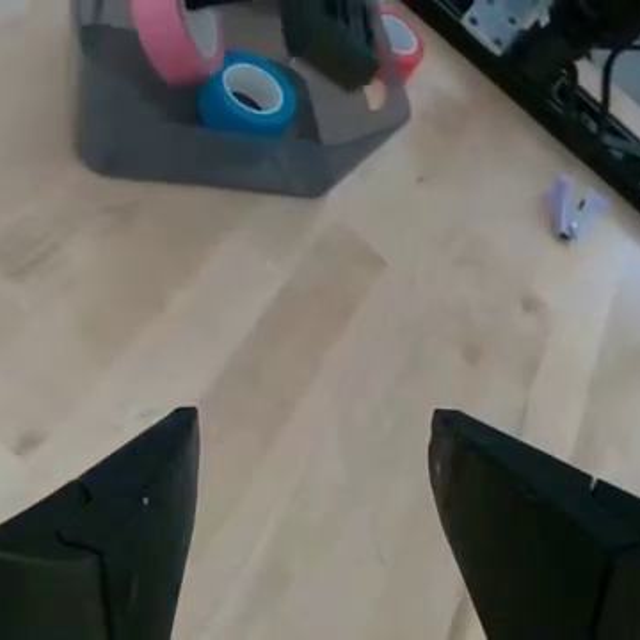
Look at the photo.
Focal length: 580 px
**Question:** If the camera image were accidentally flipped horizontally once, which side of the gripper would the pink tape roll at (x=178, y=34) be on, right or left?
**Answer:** right

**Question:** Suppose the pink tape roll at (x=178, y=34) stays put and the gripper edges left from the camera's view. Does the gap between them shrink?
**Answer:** yes

